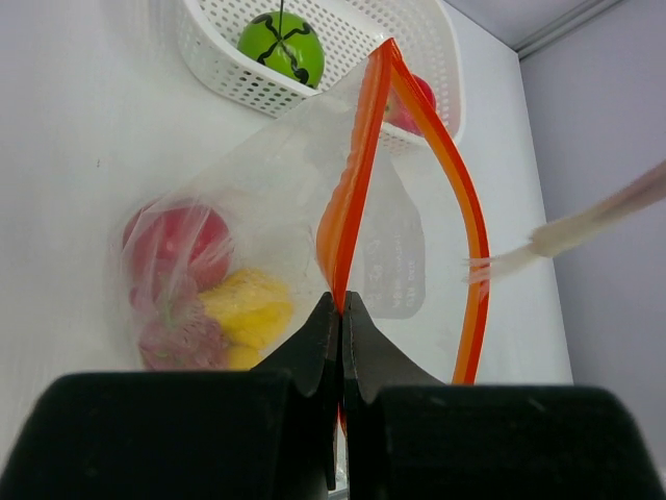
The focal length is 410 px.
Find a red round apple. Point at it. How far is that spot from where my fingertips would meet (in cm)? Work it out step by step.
Where the fingertips would meet: pixel (340, 303), depth ~ 14.9 cm
Red round apple: pixel (183, 239), depth ~ 32.7 cm
Ahead = object depth - fingertip depth = 32.7 - 14.9 = 17.8 cm
Right of the fingertips ~ -12.6 cm
Down from the fingertips ~ -2.9 cm
Total distance = sqrt(ahead**2 + right**2 + down**2) = sqrt(17.8**2 + (-12.6)**2 + (-2.9)**2) = 22.0 cm
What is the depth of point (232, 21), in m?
0.421
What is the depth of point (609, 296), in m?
0.717
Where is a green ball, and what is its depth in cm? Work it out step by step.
Pixel: (295, 56)
Edges: (248, 25), (324, 61)
Size in pixels = sqrt((324 - 248)**2 + (61 - 25)**2) = 84 px
Actual size ~ 7.5 cm
Depth = focal length * actual size / size in pixels = 410 * 7.5 / 84 = 36.6 cm
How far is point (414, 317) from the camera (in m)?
0.501
